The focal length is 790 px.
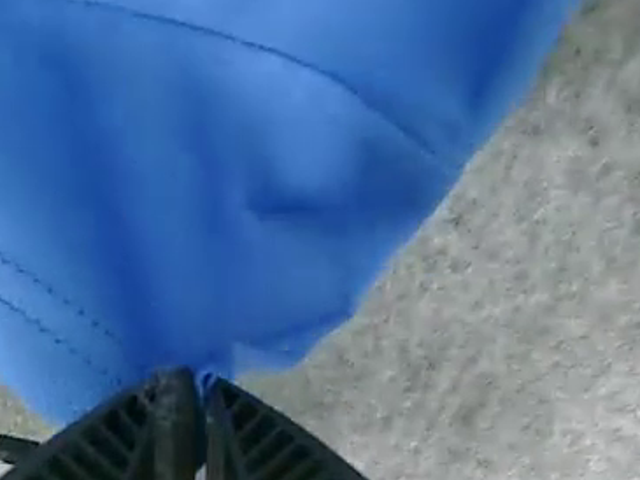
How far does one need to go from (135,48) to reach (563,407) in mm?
157

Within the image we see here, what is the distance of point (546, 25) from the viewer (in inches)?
6.90

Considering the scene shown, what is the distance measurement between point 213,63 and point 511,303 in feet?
0.348

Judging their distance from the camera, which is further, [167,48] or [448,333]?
[448,333]

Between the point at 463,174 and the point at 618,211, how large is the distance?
0.041 metres

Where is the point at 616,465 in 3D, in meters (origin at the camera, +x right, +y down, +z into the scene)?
(0.089, 0.068, 0.246)

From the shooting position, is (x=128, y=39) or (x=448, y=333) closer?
(x=128, y=39)

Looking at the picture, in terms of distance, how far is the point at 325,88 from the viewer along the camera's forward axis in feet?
0.554

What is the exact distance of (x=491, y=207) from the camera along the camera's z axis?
207 millimetres

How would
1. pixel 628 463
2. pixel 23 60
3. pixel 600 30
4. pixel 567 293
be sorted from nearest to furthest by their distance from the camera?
pixel 23 60, pixel 600 30, pixel 567 293, pixel 628 463

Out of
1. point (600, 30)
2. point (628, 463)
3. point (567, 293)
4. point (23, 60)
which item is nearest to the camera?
point (23, 60)

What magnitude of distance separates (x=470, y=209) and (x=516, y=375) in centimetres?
5.5

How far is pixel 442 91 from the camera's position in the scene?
17.4cm

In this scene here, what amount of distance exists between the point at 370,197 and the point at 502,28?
0.044 metres

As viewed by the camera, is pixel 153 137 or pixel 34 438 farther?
pixel 34 438

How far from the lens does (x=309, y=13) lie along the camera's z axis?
16.6 centimetres

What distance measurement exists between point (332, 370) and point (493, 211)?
6.4 centimetres

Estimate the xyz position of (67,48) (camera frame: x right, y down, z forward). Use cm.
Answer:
(-5.3, -4.1, 16.5)

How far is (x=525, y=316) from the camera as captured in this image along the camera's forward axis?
222mm

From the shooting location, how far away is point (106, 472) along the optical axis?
0.102m

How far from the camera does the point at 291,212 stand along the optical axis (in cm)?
17.4

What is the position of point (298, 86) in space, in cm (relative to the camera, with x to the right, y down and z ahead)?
(-0.5, -3.2, 16.8)

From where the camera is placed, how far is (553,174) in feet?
0.670
